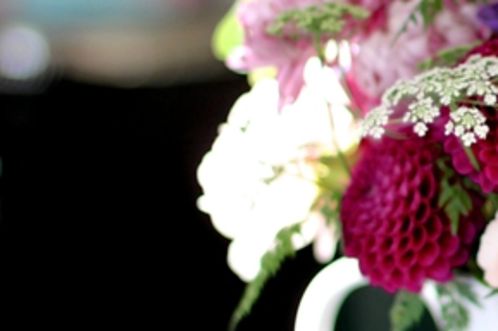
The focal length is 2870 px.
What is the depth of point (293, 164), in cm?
114.7
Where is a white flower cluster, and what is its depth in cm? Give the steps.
Pixel: (276, 168)
Opposite edges: (231, 268), (319, 66)
Span in pixels = sqrt((319 - 231)^2 + (268 - 66)^2) = 220 px
Actual span ≈ 8.8 cm
Distance from the camera = focal length * actual span / span in pixels = 2870 * 8.8 / 220 = 114.8 cm
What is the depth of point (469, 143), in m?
1.05
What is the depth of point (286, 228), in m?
1.15
